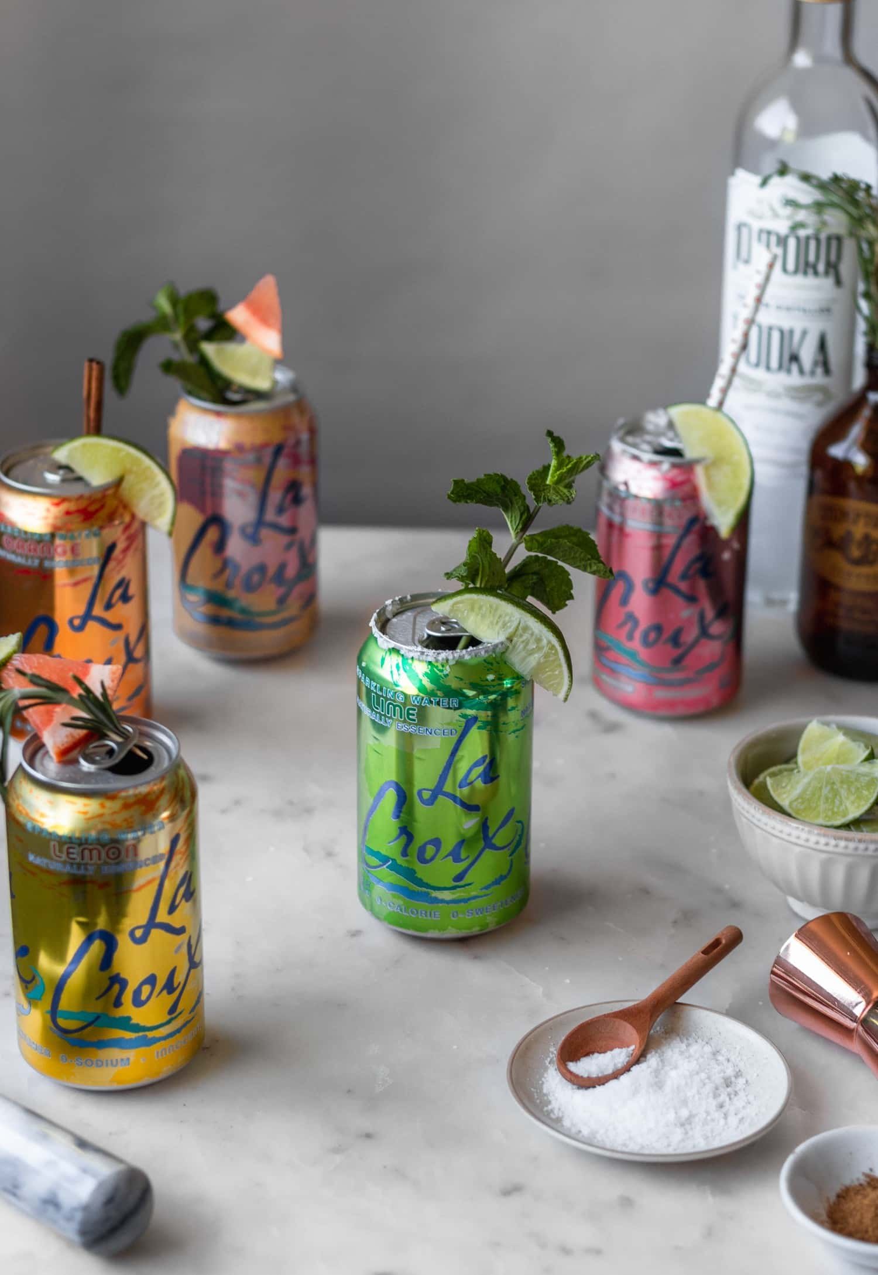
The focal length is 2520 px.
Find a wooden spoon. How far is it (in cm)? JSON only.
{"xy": [638, 1015], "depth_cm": 87.8}
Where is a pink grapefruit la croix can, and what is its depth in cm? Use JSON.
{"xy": [664, 580], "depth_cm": 107.8}
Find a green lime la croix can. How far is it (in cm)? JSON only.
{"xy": [441, 775], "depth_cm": 90.3}
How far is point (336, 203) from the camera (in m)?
1.377
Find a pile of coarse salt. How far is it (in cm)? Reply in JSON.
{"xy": [660, 1098], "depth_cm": 84.8}
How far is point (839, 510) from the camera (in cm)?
111.5
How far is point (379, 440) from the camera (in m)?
1.451
